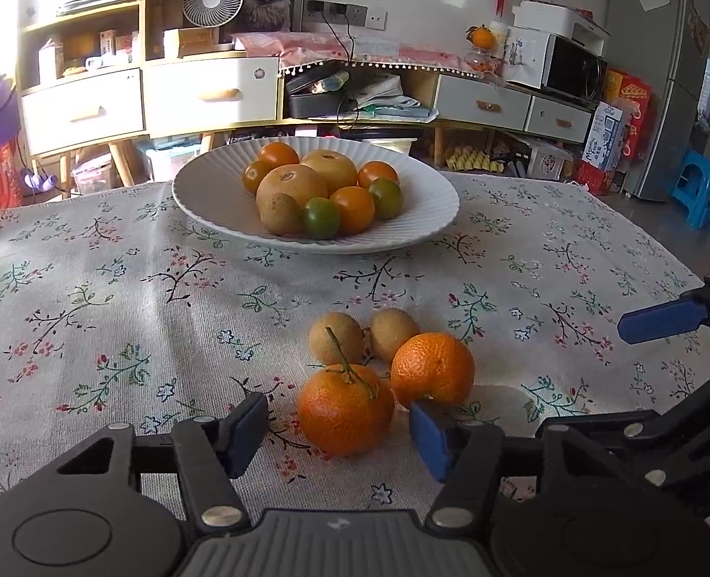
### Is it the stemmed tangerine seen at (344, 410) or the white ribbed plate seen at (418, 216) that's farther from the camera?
white ribbed plate

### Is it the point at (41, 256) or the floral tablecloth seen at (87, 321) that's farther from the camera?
point at (41, 256)

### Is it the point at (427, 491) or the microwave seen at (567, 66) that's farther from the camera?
microwave seen at (567, 66)

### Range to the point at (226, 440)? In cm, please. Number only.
9.3

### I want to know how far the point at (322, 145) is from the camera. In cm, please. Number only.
35.5

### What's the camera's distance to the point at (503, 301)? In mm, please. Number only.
236

